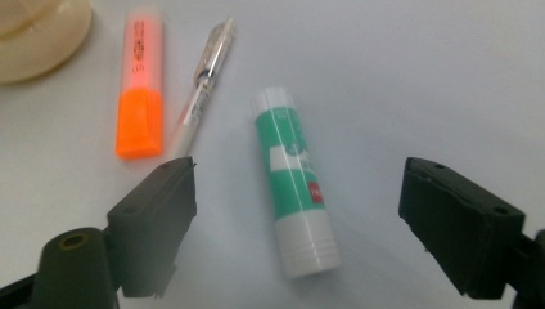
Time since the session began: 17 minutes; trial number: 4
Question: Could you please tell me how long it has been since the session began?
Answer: 17 minutes

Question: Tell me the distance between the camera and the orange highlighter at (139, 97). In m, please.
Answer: 0.164

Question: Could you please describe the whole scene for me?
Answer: Several stationery items lie on a pale, plain surface: an orange highlighter, a slim clear pen and a green-and-white glue stick. Two dark gripper fingers reach in from the lower left and right, on either side of the glue stick. Part of a round, cream-coloured object shows in the top left corner.

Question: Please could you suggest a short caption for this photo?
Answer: A robot gripper hovers over stationery on a pale tabletop.

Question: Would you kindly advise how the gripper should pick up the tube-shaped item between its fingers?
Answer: Close the fingers gently on opposite sides of its body, without squeezing too hard.

